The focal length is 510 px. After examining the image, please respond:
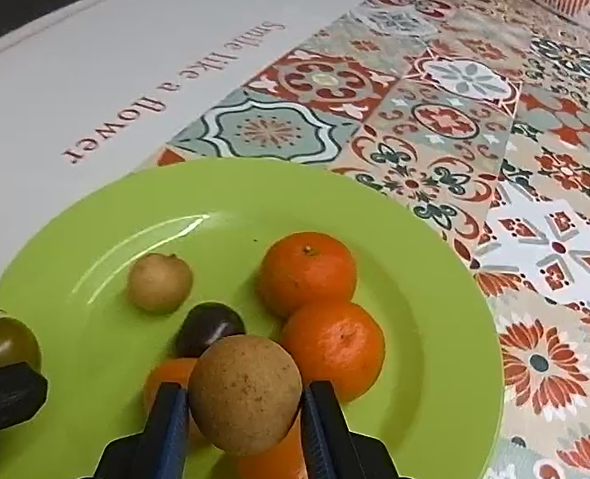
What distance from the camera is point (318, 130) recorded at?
34.3 centimetres

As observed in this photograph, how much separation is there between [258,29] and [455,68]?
7.59 inches

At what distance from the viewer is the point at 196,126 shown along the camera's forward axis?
13.28 inches

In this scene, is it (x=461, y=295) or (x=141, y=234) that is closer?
(x=461, y=295)

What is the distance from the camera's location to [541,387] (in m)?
0.212

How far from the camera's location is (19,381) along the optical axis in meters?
0.121

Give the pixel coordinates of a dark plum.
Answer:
[207,326]

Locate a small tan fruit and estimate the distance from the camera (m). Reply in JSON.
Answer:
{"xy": [160, 282], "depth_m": 0.206}

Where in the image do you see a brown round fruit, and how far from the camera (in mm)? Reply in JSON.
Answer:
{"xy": [245, 393], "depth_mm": 109}

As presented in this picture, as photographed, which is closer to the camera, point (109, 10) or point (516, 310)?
point (516, 310)

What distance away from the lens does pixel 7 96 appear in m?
0.364

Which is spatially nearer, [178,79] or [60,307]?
[60,307]

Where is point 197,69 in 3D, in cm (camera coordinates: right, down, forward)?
(-7.8, -14.1, 39.9)

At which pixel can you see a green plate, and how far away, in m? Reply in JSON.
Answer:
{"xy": [435, 268], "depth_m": 0.233}

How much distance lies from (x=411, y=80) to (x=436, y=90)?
0.025m

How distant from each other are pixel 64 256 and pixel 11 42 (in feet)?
1.174

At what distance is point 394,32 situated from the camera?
1.616 feet

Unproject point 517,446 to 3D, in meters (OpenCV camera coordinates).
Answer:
(0.097, 0.087, 0.191)

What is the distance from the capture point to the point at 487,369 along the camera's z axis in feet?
0.637

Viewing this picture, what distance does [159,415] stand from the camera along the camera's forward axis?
99 millimetres

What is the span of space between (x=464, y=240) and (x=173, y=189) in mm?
161
